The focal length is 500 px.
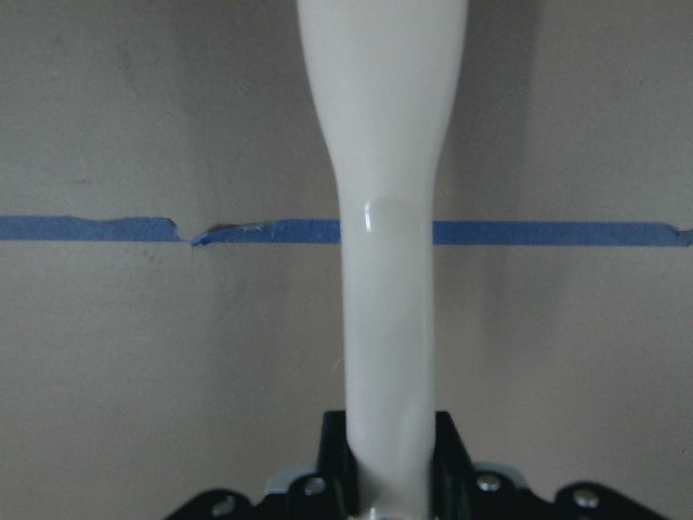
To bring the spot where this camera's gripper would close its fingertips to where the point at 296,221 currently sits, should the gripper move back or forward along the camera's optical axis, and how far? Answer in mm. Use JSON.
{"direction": "forward", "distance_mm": 29}

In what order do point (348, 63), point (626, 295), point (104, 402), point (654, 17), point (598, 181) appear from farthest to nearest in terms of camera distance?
1. point (104, 402)
2. point (626, 295)
3. point (598, 181)
4. point (654, 17)
5. point (348, 63)

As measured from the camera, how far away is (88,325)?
209 millimetres

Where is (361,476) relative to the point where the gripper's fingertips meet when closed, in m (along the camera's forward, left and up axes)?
(-0.033, 0.009, 0.003)

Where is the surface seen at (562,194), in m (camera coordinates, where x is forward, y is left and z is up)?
(0.185, -0.079, 0.025)

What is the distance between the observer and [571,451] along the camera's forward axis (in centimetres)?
24.4

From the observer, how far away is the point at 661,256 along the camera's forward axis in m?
0.20

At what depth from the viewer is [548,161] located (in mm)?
180

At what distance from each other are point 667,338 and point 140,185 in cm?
22.3

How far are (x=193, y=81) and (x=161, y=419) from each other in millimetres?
152

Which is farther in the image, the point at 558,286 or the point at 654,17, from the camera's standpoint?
the point at 558,286

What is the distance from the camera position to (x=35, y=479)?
249mm

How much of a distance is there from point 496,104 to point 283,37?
0.07 metres

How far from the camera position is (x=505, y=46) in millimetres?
162

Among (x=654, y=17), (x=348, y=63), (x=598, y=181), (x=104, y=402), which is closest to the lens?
(x=348, y=63)

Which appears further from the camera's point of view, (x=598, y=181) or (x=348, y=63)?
(x=598, y=181)

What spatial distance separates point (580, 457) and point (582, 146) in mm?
156

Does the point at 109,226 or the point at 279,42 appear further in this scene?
the point at 109,226

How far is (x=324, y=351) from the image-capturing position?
0.709 feet

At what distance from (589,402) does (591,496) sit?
142 mm

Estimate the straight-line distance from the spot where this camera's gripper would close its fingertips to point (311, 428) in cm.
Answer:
8.3

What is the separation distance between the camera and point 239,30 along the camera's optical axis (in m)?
0.16

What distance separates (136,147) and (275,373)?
0.355 ft

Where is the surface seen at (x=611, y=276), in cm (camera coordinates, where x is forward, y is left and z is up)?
(20.1, -10.5, -0.6)

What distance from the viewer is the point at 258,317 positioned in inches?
8.19

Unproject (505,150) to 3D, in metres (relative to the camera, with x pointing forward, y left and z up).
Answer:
(0.178, -0.056, 0.039)

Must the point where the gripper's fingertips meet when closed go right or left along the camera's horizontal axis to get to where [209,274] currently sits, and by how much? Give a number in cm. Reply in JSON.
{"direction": "left", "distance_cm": 6.7}
